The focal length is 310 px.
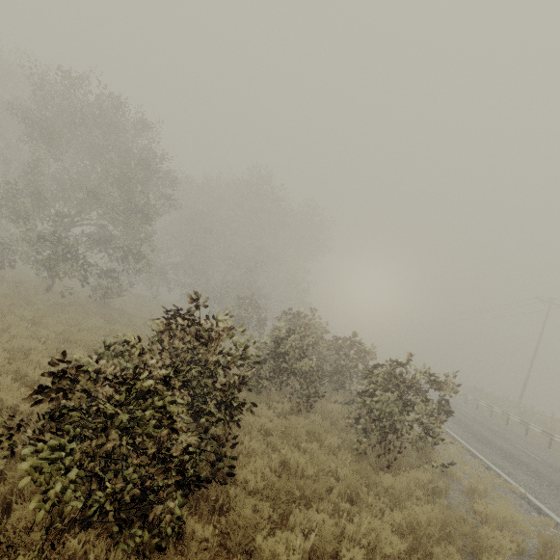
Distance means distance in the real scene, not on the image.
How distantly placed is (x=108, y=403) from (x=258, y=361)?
2.69m

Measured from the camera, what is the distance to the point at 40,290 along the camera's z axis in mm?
16613

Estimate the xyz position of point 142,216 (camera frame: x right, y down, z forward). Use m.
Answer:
(-7.73, -3.57, 17.25)

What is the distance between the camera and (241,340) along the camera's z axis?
16.6ft

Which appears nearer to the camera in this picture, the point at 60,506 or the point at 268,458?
the point at 60,506

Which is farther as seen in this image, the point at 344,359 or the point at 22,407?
the point at 344,359

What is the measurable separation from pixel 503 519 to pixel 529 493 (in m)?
3.47

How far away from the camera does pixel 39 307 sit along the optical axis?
11.7 meters

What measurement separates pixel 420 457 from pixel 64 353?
373 inches

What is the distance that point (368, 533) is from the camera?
484cm

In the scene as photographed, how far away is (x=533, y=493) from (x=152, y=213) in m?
19.8

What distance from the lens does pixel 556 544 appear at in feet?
18.9

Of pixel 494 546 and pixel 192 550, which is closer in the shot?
pixel 192 550

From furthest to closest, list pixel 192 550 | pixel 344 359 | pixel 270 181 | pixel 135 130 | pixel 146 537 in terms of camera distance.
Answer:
pixel 270 181 > pixel 135 130 > pixel 344 359 > pixel 192 550 > pixel 146 537

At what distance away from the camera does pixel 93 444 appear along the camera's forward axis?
2.96 meters

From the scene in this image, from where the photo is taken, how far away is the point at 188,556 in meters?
3.38

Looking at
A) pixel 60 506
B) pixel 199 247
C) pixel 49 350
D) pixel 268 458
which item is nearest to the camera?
pixel 60 506

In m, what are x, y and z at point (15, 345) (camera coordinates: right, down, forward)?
(-6.62, 1.64, 7.67)

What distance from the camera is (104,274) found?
1778 centimetres

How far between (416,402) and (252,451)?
14.1ft

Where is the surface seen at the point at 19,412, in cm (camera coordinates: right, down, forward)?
(-429, 217, 503)
